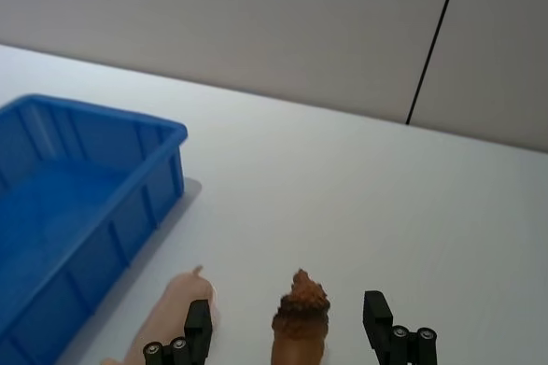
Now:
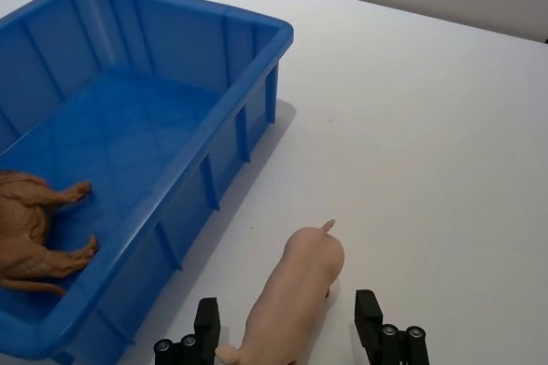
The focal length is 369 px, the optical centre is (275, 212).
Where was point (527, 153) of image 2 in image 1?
[380, 208]
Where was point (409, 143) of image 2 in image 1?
[289, 206]
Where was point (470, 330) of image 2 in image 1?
hidden
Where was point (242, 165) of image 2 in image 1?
[151, 231]
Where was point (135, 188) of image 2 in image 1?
[63, 254]
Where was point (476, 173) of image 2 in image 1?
[339, 225]
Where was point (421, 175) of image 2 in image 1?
[296, 229]
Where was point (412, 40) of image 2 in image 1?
[302, 126]
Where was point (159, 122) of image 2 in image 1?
[88, 201]
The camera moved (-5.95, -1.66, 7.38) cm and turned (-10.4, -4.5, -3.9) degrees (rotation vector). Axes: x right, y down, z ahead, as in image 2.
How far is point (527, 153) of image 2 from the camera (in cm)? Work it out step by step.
Same point in image 1: (380, 208)
Lens distortion: small
With the camera's turn undone = (380, 208) rotated by (10.4, 4.5, 3.9) degrees = (417, 148)
Disparity in x = 417 - 527 = -110 px
Pixels from centre = 417 - 275 = 142 px
Depth = (focal length * move right - pixels from centre * move ahead) / disparity = (369 * (-5.95) - 142 * 7.38) / (-110) = (-2195.55 - 1047.96) / (-110) = -3243.51 / (-110) = 29.5 cm
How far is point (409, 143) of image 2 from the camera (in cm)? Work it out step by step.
Same point in image 1: (289, 206)
Lens distortion: small
With the camera's turn undone = (289, 206) rotated by (10.4, 4.5, 3.9) degrees = (322, 140)
Disparity in x = 322 - 409 = -87 px
Pixels from centre = 322 - 275 = 47 px
Depth = (focal length * move right - pixels from centre * move ahead) / disparity = (369 * (-5.95) - 47 * 7.38) / (-87) = (-2195.55 - 346.86) / (-87) = -2542.41 / (-87) = 29.2 cm
